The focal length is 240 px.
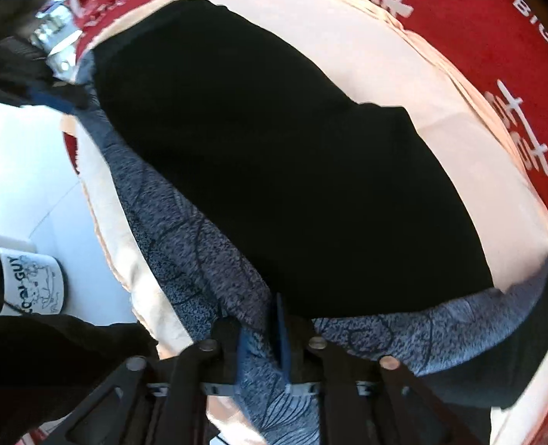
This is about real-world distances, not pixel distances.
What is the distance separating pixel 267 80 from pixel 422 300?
206 mm

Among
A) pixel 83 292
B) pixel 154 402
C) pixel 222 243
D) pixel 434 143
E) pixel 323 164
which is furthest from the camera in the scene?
pixel 83 292

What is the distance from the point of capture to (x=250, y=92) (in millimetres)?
170

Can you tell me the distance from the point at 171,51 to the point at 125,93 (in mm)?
67

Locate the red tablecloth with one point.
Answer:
[497, 46]

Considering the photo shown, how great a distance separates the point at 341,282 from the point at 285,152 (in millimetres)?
94

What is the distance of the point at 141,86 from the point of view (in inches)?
6.75

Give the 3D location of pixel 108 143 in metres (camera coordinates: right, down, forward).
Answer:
(-0.131, -0.066, 0.148)

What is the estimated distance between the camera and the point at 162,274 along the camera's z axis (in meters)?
0.118

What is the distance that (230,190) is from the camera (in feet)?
0.492

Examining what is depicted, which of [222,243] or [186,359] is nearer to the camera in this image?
[186,359]

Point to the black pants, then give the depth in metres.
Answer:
(285,168), 0.157 metres

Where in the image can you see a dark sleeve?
(35, 354)

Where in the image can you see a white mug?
(27, 284)

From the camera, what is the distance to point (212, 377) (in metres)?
0.061

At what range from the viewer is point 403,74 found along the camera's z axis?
0.240 m

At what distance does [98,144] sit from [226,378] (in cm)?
19.1

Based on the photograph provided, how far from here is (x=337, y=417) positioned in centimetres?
4.3

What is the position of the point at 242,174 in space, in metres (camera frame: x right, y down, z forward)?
(-0.020, -0.032, 0.154)

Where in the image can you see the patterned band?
(174,223)

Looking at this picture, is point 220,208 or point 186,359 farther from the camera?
point 220,208

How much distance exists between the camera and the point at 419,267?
0.466 ft
